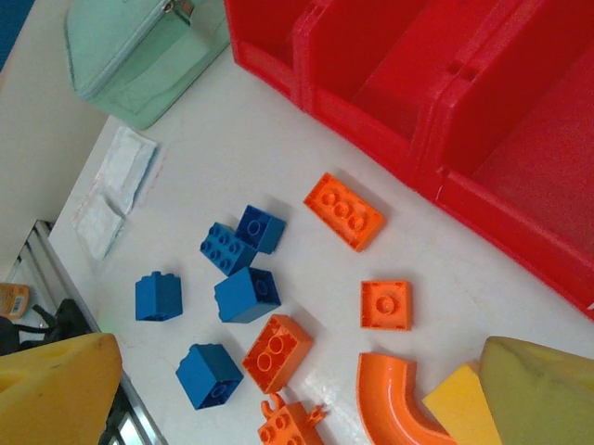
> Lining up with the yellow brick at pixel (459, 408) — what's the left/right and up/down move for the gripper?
right 82 millimeters, down 95 millimeters
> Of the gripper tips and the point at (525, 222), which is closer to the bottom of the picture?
the gripper tips
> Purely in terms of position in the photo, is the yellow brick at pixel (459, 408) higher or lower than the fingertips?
lower
